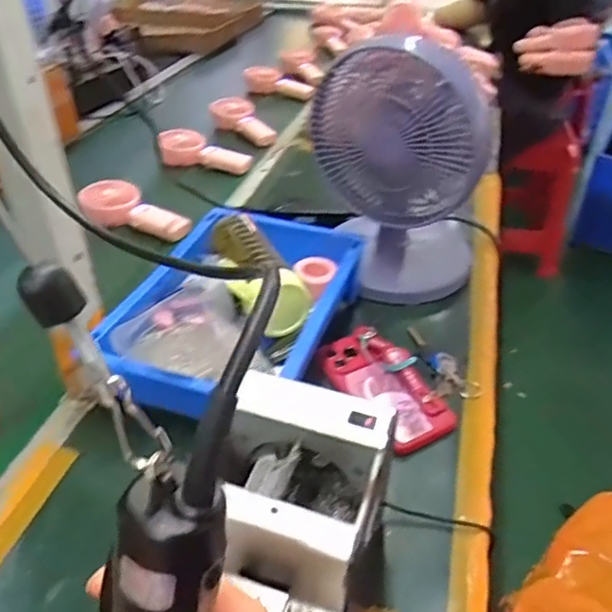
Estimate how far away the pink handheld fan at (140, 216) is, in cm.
90.0
